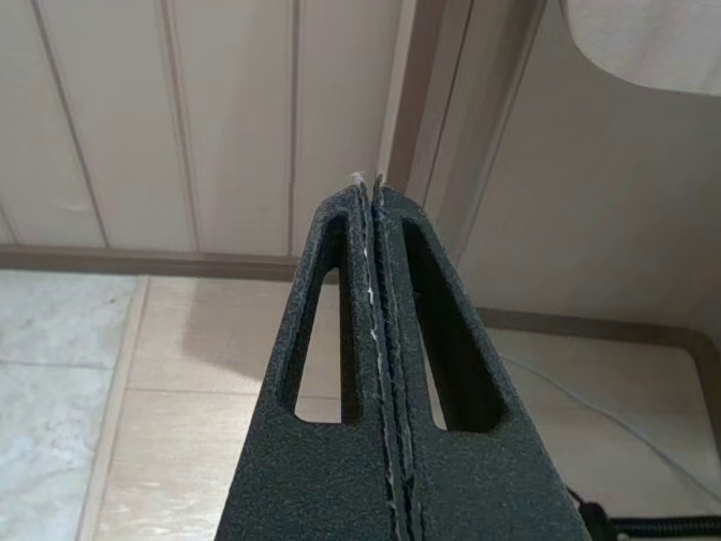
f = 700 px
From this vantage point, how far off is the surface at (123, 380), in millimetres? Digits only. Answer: 910
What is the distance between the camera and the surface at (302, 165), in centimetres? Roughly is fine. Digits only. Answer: 83
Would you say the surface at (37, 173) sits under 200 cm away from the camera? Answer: yes
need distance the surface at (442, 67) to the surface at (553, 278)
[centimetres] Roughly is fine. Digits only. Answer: 37
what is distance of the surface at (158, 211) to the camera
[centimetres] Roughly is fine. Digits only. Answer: 91
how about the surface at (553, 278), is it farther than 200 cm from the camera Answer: no
